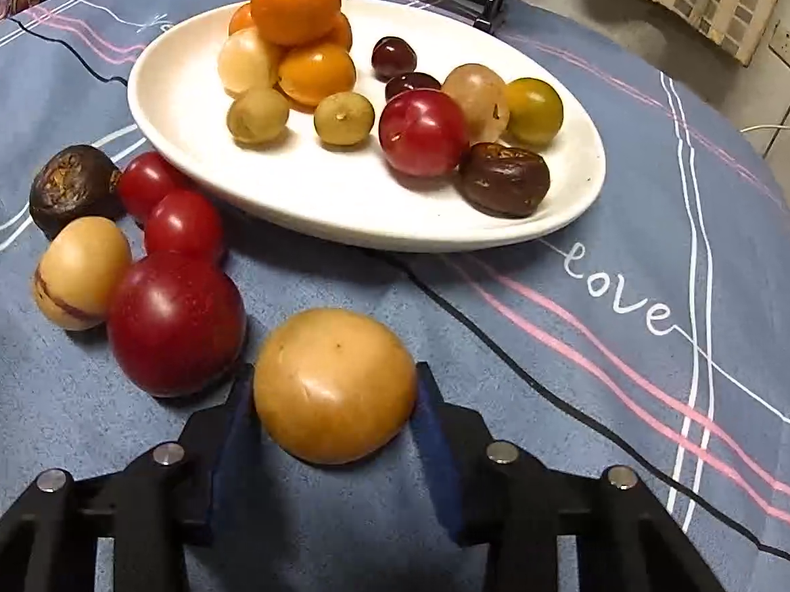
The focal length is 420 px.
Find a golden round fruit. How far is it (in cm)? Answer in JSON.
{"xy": [333, 378], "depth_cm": 9.9}
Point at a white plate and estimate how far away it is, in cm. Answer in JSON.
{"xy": [310, 188], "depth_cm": 17.1}
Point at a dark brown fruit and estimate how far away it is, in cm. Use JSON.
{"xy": [502, 180], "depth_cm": 15.7}
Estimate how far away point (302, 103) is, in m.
0.202
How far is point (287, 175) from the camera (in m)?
0.176
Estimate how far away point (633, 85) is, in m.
0.317
